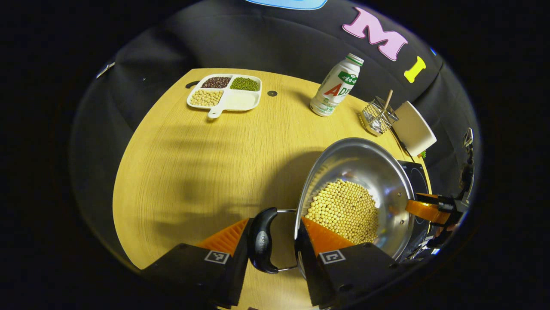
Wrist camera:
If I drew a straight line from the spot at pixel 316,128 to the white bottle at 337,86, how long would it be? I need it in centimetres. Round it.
Straight line: 12 centimeters.

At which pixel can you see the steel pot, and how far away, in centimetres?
365,161, 22 centimeters

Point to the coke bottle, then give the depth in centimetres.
No coke bottle in view, so I can't say.

